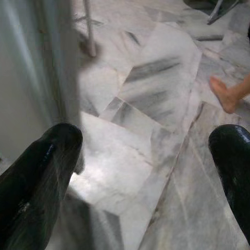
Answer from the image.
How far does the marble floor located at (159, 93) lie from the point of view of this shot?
100.2 centimeters

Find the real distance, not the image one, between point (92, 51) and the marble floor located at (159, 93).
38.0 centimeters

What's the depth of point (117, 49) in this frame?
109.0 centimeters

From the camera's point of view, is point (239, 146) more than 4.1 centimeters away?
yes

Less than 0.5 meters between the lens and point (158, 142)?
no

